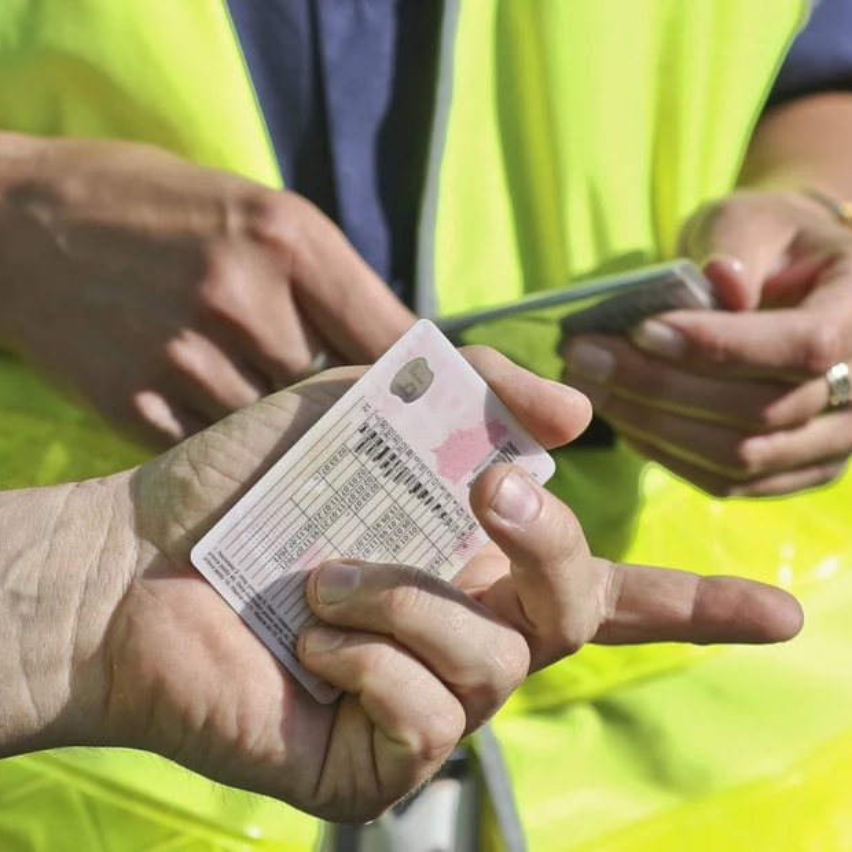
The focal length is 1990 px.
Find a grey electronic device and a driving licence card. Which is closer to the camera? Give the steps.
Grey electronic device: pixel (581, 311), depth ≈ 59.1 cm
Driving licence card: pixel (367, 489), depth ≈ 52.7 cm
Compare the depths: 52.7 < 59.1
Closer: driving licence card
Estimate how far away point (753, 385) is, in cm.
63.4
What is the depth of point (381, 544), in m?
0.529
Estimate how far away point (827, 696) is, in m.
0.627
